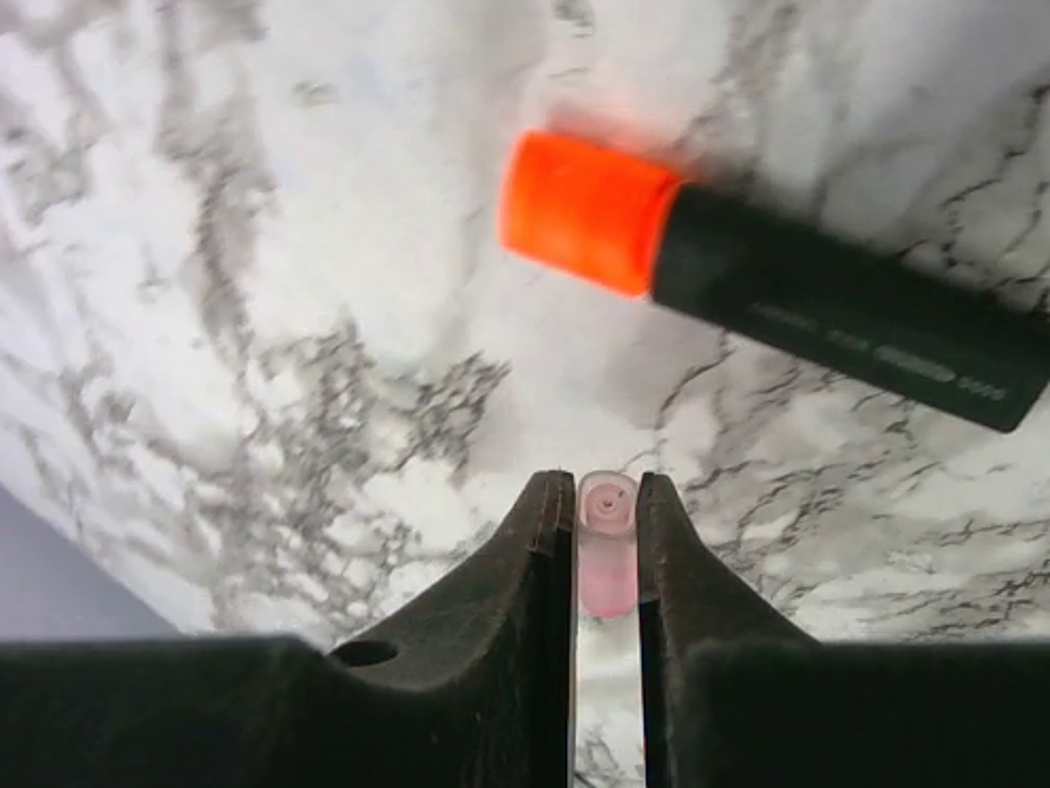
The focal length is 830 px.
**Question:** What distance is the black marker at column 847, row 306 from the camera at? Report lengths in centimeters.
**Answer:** 14.9 cm

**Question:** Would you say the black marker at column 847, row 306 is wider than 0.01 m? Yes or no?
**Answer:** Yes

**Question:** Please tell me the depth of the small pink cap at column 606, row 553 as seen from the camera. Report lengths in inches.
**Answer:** 5.5 in

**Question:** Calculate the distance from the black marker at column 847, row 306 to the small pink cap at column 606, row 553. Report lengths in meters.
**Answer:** 0.061 m

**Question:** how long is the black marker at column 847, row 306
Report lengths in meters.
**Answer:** 0.106 m

